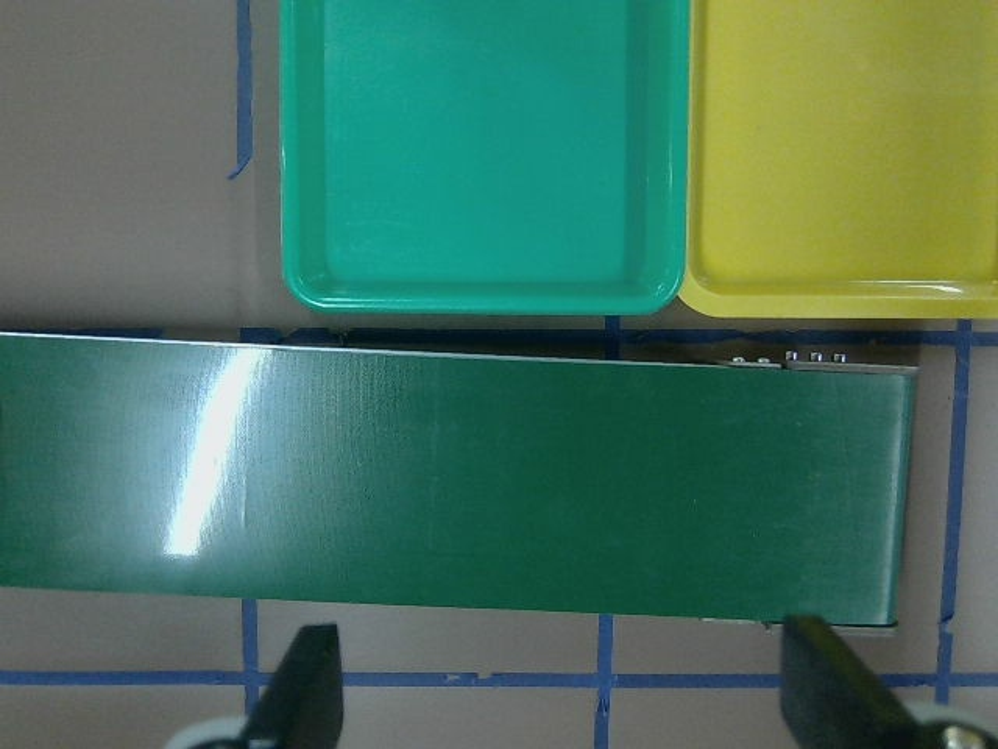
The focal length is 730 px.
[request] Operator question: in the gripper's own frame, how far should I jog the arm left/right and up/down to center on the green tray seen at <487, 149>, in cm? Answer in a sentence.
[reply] Shift 2.3 cm to the left and 16.8 cm up.
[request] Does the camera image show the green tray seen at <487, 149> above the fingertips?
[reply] Yes.
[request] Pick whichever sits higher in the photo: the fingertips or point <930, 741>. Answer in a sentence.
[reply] In the photo, the fingertips appear higher than point <930, 741>.
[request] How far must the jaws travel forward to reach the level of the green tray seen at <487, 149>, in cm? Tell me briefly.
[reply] Close to 33.0 cm.
